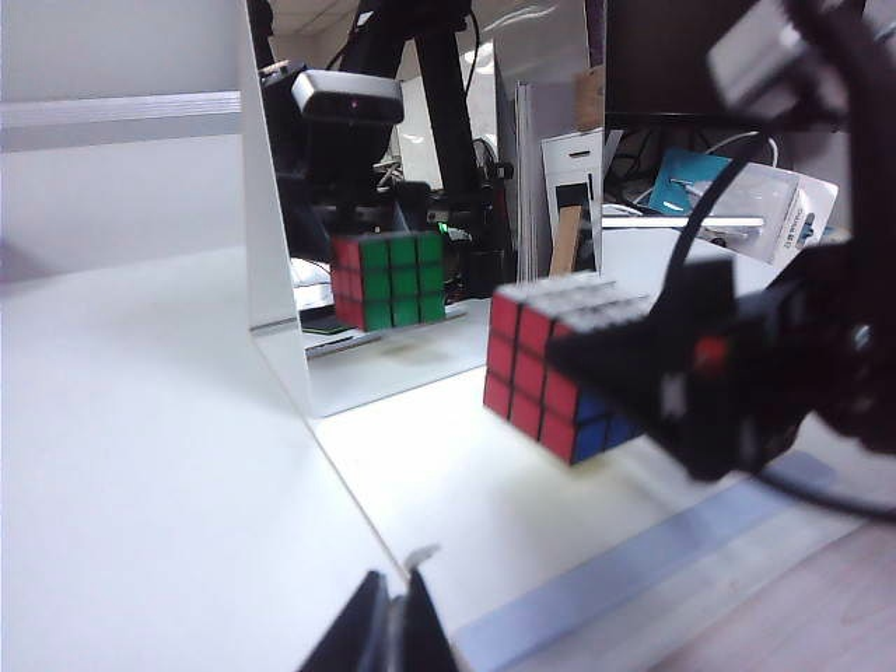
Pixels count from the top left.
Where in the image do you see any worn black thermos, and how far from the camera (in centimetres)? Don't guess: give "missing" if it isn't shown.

missing

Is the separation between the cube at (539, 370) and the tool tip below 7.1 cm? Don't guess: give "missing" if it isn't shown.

nope

